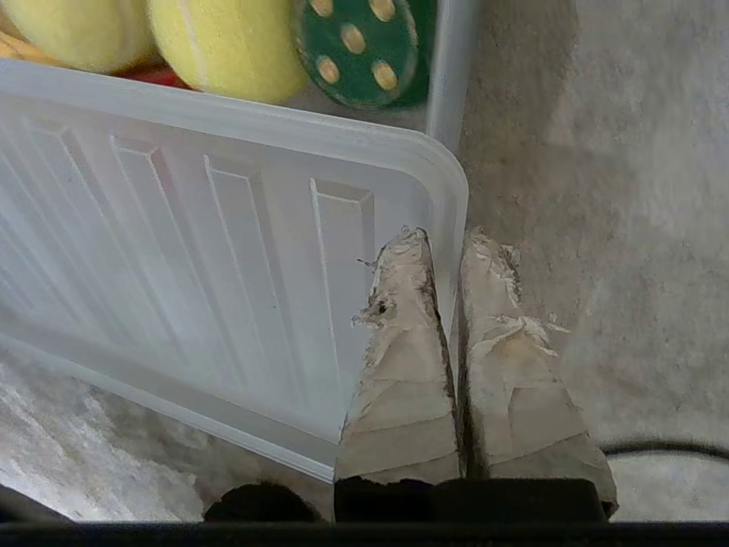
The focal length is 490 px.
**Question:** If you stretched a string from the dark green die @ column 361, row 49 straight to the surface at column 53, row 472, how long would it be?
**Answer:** 36.5 inches

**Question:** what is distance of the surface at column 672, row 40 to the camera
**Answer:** 6.5 inches

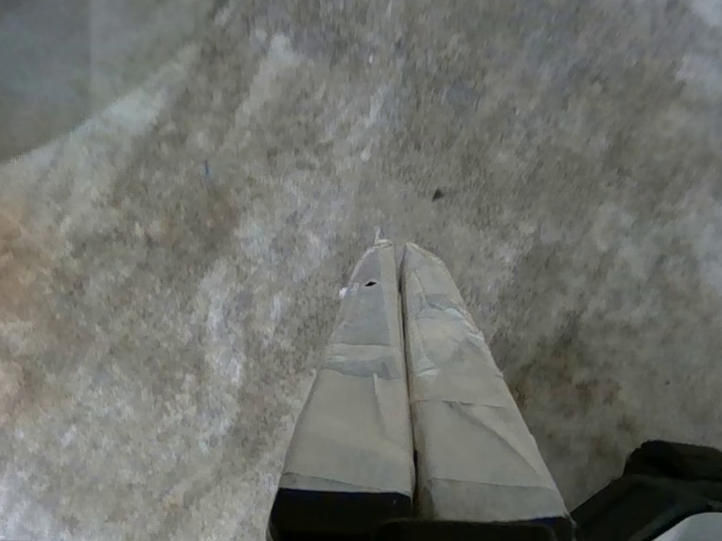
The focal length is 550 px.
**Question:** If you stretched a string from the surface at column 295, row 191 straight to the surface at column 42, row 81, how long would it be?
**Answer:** 11.7 inches

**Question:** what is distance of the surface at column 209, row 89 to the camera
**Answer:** 23.0 inches

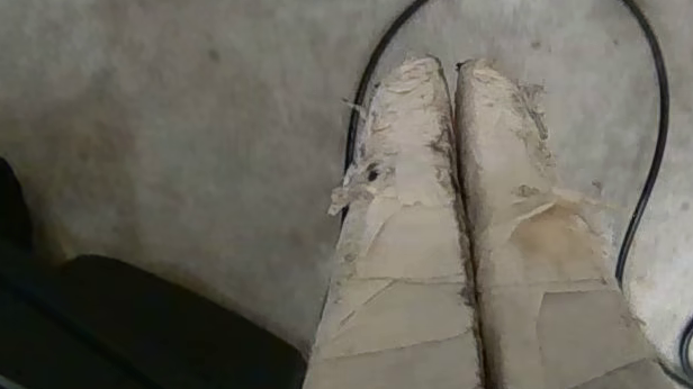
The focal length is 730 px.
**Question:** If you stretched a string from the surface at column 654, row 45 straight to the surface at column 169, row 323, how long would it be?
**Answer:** 14.1 inches

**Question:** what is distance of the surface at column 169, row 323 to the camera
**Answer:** 18.9 inches

